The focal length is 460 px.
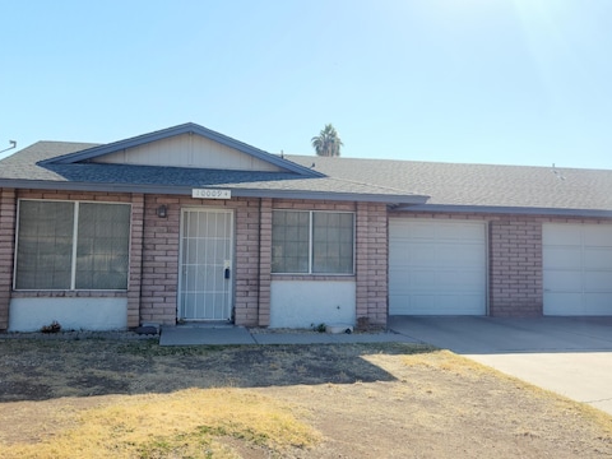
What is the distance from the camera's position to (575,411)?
194 inches

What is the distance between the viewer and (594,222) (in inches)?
490

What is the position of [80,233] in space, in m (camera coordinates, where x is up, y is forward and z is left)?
(-0.08, 8.30, 4.16)

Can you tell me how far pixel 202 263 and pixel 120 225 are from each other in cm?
172

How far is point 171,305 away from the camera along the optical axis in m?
8.62

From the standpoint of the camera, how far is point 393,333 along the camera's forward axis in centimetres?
909

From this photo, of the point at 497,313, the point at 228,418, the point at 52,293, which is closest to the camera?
the point at 228,418

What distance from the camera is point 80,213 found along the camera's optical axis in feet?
27.3

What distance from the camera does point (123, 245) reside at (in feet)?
27.8

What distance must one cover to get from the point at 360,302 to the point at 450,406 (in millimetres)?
4373

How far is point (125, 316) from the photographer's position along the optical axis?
27.5 ft

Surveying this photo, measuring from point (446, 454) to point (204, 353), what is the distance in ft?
13.5

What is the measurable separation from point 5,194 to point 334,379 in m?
6.58

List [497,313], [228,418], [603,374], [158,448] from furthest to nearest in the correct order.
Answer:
1. [497,313]
2. [603,374]
3. [228,418]
4. [158,448]

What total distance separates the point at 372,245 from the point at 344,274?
2.76 ft

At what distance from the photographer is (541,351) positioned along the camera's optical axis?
792 centimetres

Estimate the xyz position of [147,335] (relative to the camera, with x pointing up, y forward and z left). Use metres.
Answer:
(-1.88, 7.98, 2.81)

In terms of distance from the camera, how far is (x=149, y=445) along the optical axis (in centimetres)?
364

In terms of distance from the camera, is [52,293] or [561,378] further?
[52,293]

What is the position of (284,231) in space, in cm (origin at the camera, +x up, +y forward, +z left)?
(-4, 926, 43)

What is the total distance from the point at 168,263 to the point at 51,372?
3256 millimetres

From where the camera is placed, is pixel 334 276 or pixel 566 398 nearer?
pixel 566 398

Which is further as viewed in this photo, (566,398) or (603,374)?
(603,374)
